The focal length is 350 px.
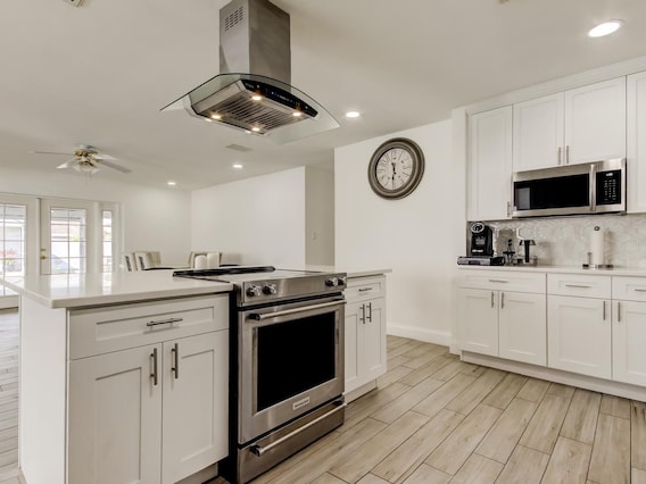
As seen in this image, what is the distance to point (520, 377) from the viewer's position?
117 inches

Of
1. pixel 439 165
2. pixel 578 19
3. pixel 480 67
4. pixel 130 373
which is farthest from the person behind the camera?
pixel 439 165

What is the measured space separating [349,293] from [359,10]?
1724mm

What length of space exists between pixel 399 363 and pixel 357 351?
1030 mm

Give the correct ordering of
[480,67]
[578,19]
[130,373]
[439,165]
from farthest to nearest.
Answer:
[439,165] → [480,67] → [578,19] → [130,373]

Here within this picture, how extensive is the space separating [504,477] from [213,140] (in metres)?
4.32

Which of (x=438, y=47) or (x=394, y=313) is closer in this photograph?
(x=438, y=47)

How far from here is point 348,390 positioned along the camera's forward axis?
2.34m

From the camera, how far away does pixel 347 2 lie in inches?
77.5

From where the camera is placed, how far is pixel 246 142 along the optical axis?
458 centimetres

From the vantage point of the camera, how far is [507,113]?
128 inches

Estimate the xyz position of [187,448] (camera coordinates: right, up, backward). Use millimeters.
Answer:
(-590, -893, -1490)

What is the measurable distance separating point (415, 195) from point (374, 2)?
2372 mm

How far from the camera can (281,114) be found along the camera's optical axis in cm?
207

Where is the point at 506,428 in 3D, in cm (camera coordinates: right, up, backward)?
(109, -112, -213)

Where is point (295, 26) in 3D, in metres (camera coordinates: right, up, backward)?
(-0.18, 1.34, -2.16)

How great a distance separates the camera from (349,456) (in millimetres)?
1840

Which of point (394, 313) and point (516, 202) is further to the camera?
point (394, 313)

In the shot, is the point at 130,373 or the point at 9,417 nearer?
the point at 130,373

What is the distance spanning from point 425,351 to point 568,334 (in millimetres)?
1254

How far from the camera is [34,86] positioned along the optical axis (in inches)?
112

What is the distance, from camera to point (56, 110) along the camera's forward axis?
132 inches

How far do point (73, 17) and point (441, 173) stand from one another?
11.1ft
